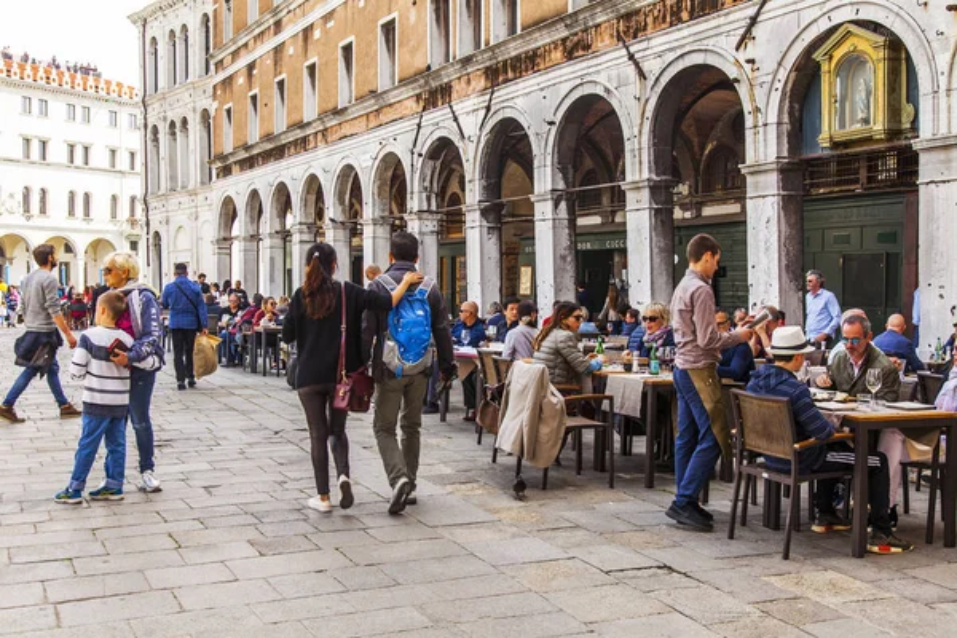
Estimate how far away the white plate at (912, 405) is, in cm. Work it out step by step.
Endpoints: (883, 405), (934, 407)
True span ≈ 29.9 cm
Apparent span = sqrt((934 - 883)^2 + (407 - 405)^2) = 51 px
Focal length ≈ 1070 px
Distance from the camera = focal length * true span / apparent span = 1070 * 29.9 / 51 = 627.3 cm
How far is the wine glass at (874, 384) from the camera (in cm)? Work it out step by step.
Endpoints: (874, 368), (874, 400)
True span ≈ 19.9 cm
Apparent span = 400 - 368 = 32 px
Distance from the camera = focal length * true span / apparent span = 1070 * 19.9 / 32 = 665.4 cm
